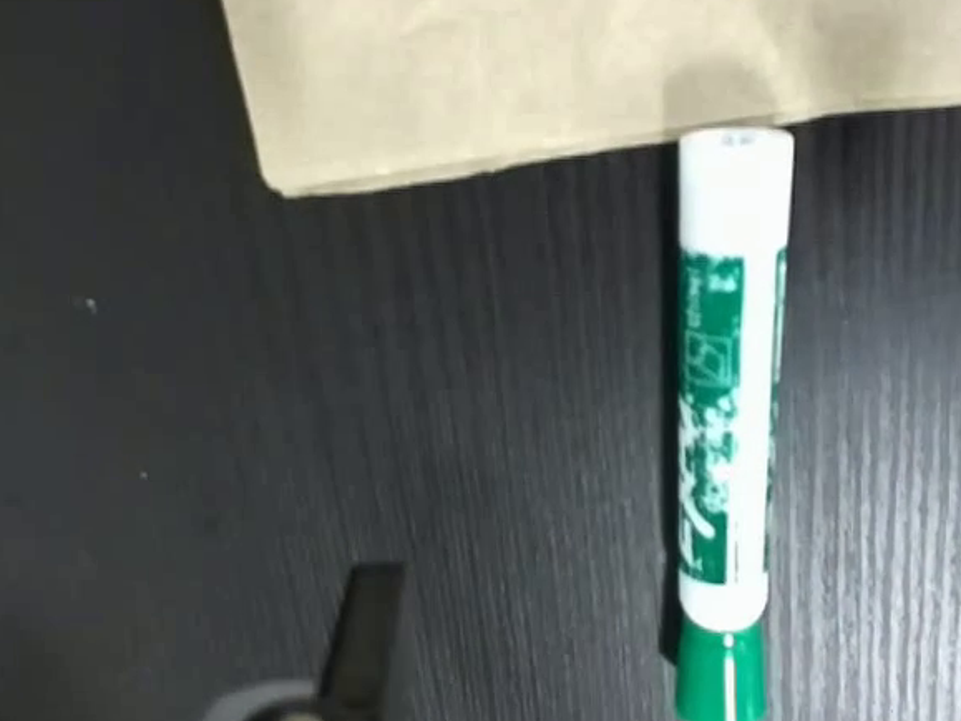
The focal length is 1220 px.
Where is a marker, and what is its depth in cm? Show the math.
Pixel: (732, 417)
Edges: (674, 433), (772, 434)
Size in pixels = √((772 - 674)² + (434 - 433)²) = 98 px
True size ≈ 1.7 cm
Depth = focal length × true size / size in pixels = 1220 × 1.7 / 98 = 21.2 cm
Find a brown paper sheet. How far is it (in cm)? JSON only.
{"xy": [727, 2], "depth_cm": 19.3}
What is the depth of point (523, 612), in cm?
25.1
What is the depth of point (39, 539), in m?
0.253
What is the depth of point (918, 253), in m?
0.210
